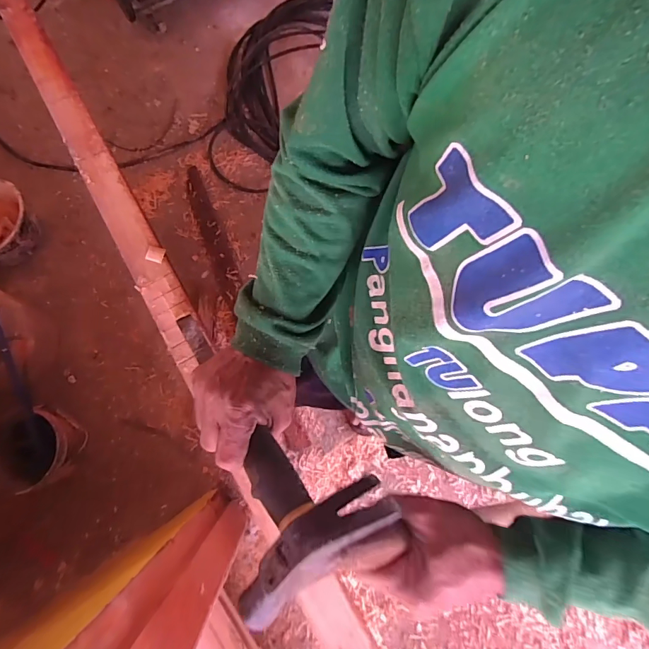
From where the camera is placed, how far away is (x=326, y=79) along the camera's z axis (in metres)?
0.23

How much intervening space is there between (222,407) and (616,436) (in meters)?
0.24

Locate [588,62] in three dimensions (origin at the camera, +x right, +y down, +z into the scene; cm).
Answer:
(7.4, -7.6, 12.7)

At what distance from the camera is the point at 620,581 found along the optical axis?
328mm

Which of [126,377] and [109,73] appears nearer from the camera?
[126,377]

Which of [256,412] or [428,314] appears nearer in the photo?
[428,314]

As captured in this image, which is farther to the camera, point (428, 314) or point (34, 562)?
point (34, 562)

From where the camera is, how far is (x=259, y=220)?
1.37m

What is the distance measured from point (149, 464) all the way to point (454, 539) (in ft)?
3.45

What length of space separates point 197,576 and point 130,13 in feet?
5.88

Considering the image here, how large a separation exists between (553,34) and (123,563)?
4.365 ft

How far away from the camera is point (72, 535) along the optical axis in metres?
1.12

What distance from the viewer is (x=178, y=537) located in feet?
2.30

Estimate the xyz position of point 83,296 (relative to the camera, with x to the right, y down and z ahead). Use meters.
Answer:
(-0.785, -0.092, 1.251)

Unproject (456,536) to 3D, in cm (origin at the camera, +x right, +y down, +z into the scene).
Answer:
(9.4, 15.7, 34.5)

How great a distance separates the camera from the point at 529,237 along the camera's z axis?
178 mm

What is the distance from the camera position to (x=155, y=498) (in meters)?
1.16

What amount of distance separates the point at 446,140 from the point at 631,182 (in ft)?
0.23

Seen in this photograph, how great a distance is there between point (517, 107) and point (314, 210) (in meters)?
0.20

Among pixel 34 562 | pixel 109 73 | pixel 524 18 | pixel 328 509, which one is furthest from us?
pixel 109 73

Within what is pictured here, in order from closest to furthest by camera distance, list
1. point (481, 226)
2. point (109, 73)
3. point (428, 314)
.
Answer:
point (481, 226)
point (428, 314)
point (109, 73)

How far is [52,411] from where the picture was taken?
1100 mm

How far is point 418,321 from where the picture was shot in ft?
0.84
